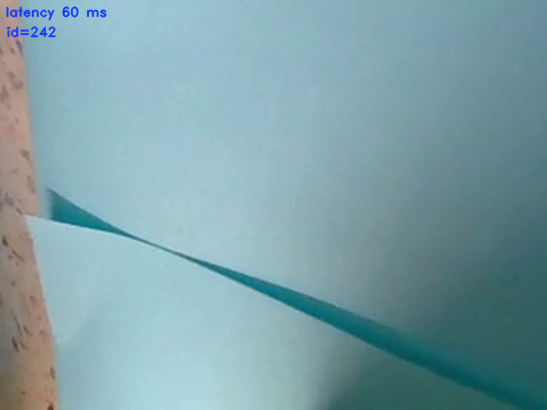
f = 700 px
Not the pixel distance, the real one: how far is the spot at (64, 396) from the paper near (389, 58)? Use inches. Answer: 3.9
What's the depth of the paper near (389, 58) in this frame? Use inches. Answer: 2.9
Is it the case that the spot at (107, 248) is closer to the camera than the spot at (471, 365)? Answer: no
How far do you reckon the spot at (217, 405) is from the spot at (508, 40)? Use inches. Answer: 2.8
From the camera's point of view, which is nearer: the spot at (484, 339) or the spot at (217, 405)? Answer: spot at (484, 339)
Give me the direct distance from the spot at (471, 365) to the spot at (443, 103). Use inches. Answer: 1.1
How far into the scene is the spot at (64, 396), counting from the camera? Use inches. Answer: 5.4
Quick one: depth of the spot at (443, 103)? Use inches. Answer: 2.8
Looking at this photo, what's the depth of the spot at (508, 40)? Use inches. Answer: 2.6
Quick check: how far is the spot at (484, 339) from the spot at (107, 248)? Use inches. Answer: 2.6
